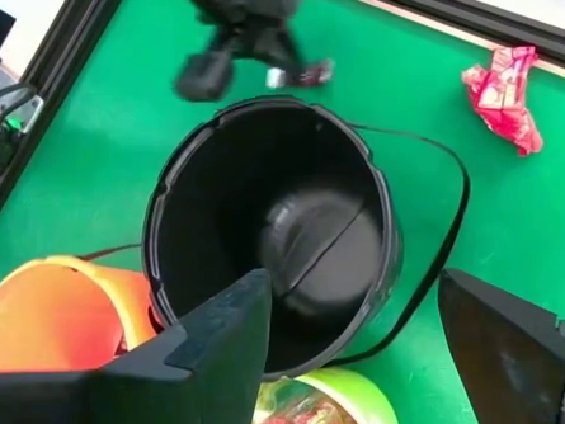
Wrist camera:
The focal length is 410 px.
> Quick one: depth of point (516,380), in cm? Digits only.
6.8
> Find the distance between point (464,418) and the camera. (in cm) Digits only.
30.7
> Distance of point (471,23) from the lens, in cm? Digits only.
35.0
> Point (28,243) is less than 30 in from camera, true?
Yes.
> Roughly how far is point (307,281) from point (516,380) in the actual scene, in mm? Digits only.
301
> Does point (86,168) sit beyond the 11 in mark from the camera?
Yes.
